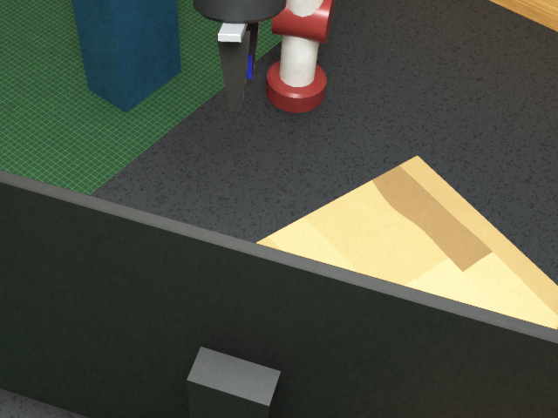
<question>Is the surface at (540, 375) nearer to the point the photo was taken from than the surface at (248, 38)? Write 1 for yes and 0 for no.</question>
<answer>1</answer>
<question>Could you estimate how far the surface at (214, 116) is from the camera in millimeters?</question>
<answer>1015</answer>
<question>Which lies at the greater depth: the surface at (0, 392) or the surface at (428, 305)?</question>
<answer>surface at (0, 392)</answer>
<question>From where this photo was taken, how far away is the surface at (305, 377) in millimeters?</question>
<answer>480</answer>
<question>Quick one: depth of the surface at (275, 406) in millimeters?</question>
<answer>515</answer>
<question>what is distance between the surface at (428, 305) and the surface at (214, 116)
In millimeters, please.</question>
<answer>680</answer>
